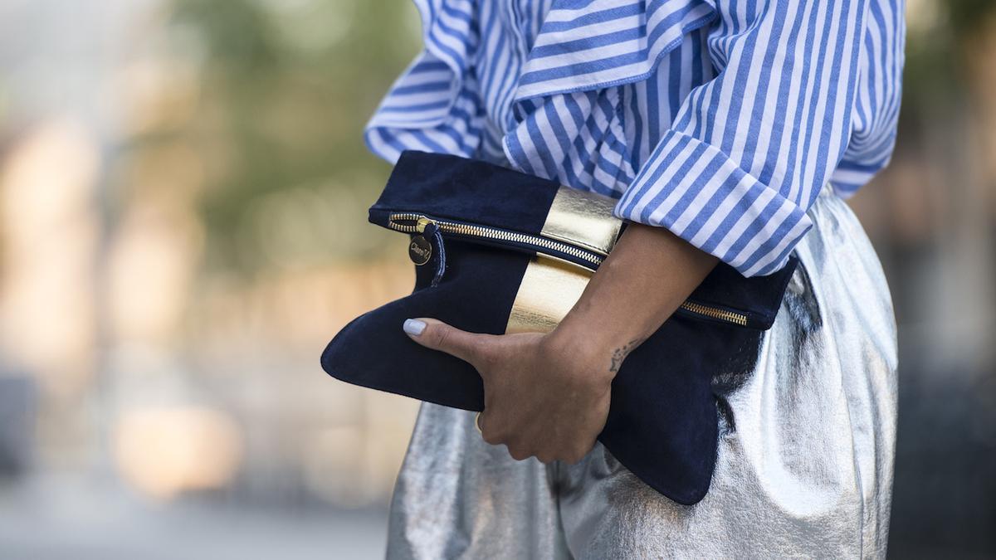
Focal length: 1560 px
The Euclidean distance from the navy suede clutch bag located at x=533, y=287 to the folded bag flap located at x=554, y=222 measures forty-eight millimetres.
The length of the folded bag flap located at x=554, y=222 is about two hundred eighty millimetres.
